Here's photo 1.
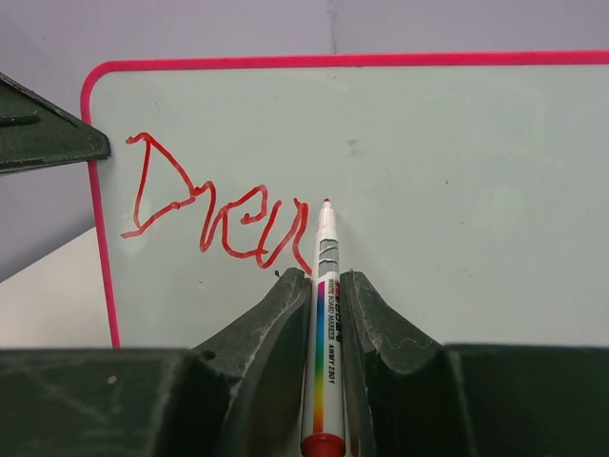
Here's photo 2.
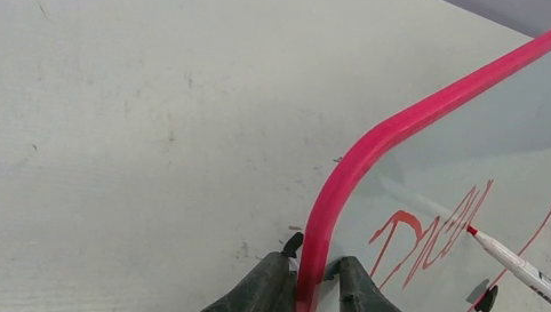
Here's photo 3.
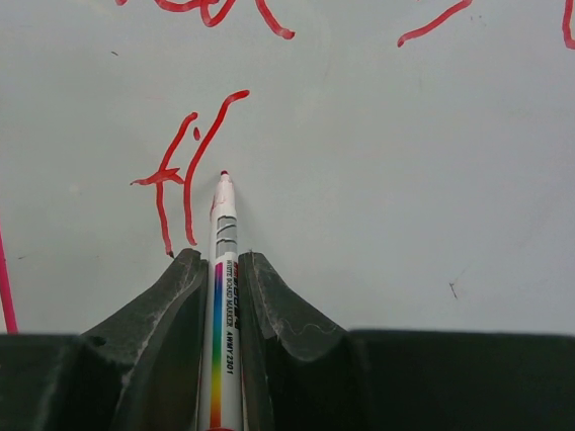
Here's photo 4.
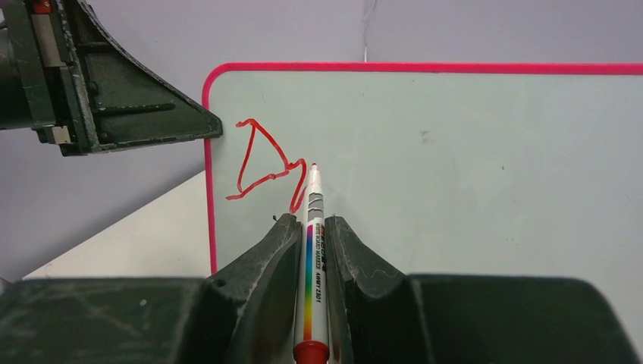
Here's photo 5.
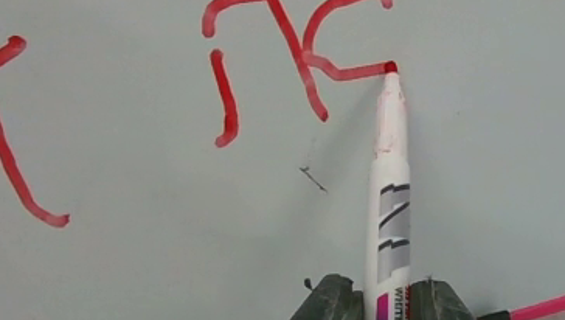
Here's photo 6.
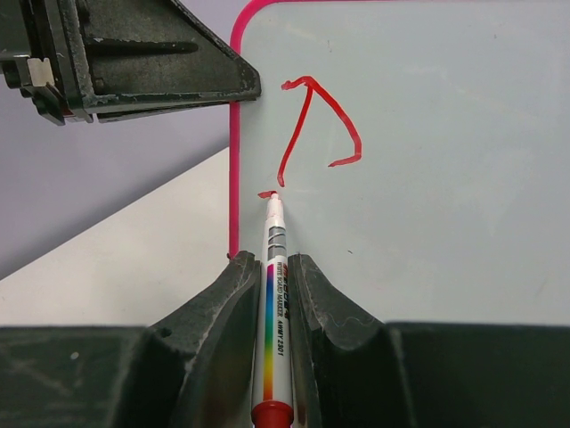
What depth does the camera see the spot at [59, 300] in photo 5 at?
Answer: I'd estimate 191 millimetres.
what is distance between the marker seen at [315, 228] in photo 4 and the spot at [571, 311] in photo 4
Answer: About 113 millimetres.
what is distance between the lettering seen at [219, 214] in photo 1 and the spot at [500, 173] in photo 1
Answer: Around 153 millimetres.
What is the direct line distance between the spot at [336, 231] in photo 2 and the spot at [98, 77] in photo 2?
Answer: approx 327 millimetres
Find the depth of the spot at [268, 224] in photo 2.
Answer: Estimated at 411 millimetres.
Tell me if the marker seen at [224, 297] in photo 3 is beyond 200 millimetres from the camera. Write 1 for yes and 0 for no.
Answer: 0
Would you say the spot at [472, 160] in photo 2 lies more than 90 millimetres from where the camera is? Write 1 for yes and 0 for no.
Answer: 1
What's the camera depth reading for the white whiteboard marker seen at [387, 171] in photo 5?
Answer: Around 157 millimetres.
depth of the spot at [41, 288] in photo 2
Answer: About 319 millimetres from the camera.
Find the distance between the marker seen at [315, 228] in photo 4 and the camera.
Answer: 140 millimetres, roughly.
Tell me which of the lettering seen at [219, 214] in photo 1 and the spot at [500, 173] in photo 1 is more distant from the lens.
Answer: It's the lettering seen at [219, 214] in photo 1.
